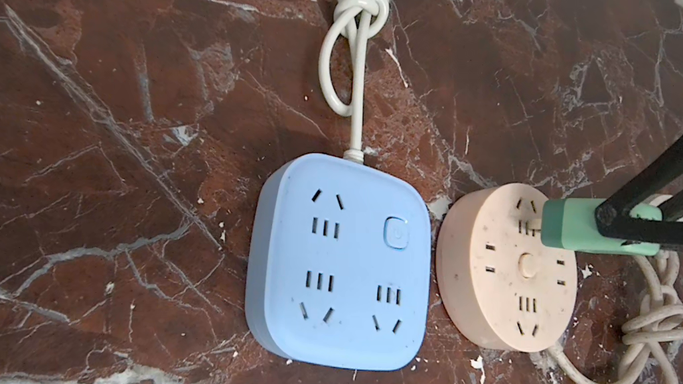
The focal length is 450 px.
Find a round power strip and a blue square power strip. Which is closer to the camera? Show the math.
Round power strip: pixel (506, 282), depth ~ 28.0 cm
Blue square power strip: pixel (336, 279), depth ~ 22.5 cm
Depths: 22.5 < 28.0
Closer to the camera: blue square power strip
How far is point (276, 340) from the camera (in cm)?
20.8
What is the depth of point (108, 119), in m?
0.22
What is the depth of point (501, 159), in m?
0.34
